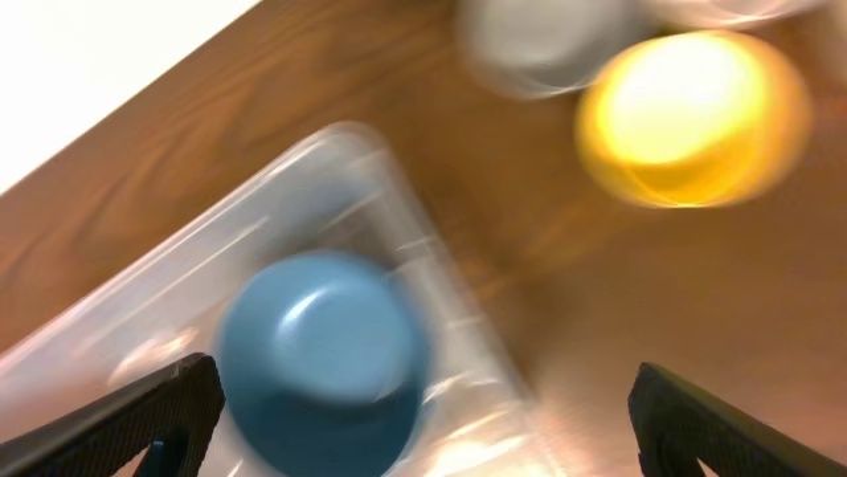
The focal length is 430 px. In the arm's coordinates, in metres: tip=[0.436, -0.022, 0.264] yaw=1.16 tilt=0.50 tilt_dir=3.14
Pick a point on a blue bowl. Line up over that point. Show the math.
Blue bowl: pixel (324, 343)
Where the gripper would land: (490, 288)
Error right in the image ≈ -0.138 m
Error up in the image ≈ -0.050 m
Image right, in the arm's axes = (cos(yaw), sin(yaw)) = (cos(1.16), sin(1.16)) = (0.399, 0.917)
Image up, in the arm's axes = (-sin(yaw), cos(yaw)) = (-0.917, 0.399)
Move = error right × image right + error up × image up = -0.138 × (0.399, 0.917) + (-0.050) × (-0.917, 0.399) = (-0.009, -0.146) m
Target = tip + move = (0.436, -0.022) + (-0.009, -0.146) = (0.427, -0.168) m
Length of the move = √((-0.009)² + (-0.146)²) = 0.146 m
Lined up before the move (within 0.02 m)? 0.146 ≥ 0.02, so no
